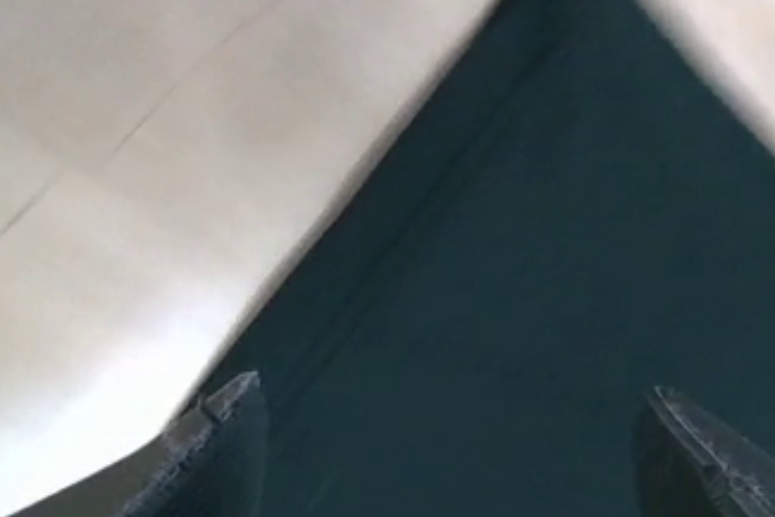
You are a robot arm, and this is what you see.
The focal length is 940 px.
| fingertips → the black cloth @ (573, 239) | 10.1 cm |
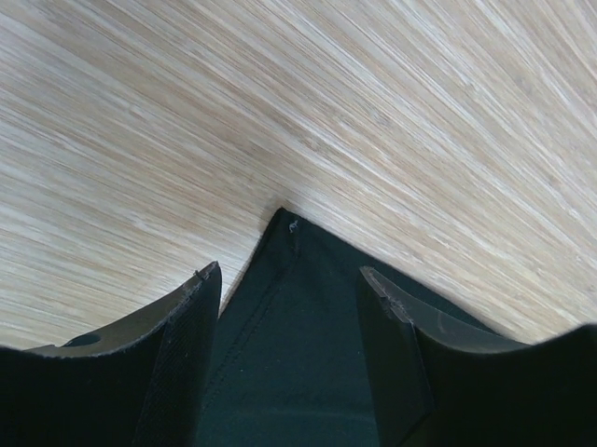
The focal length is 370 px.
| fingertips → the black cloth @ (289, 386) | 10.2 cm |
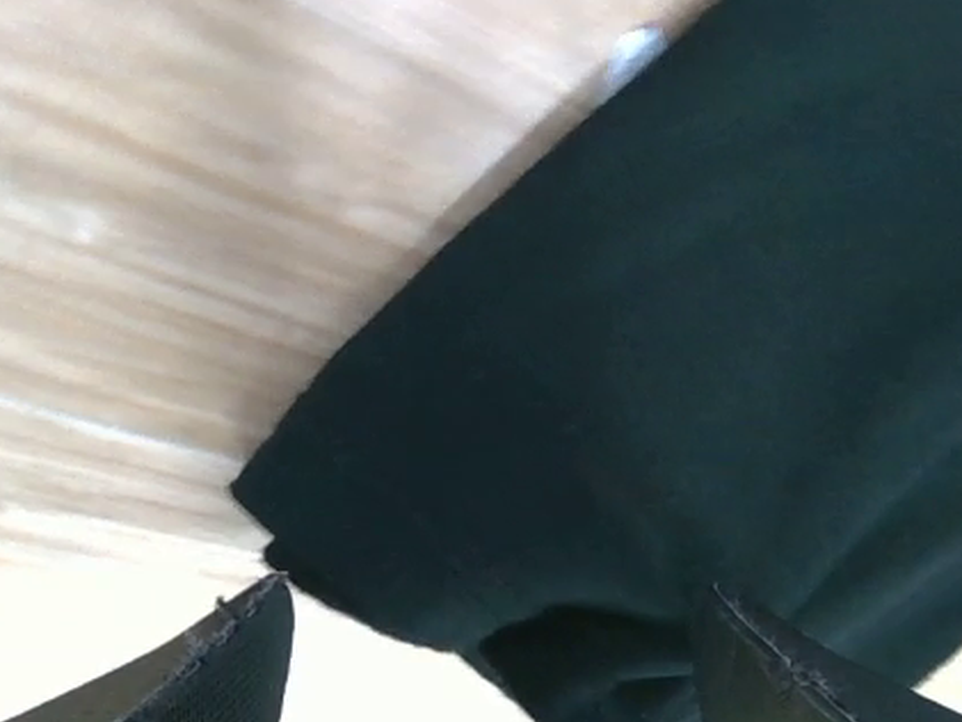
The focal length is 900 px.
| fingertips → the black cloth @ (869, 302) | 9.2 cm |
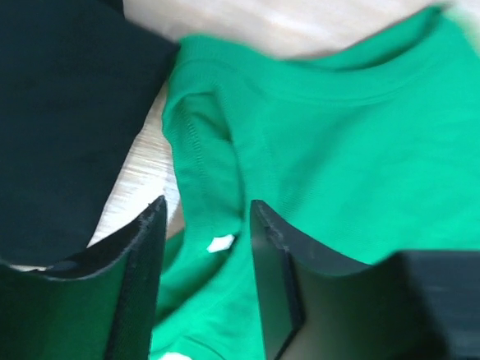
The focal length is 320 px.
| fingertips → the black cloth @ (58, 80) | 10.0 cm |
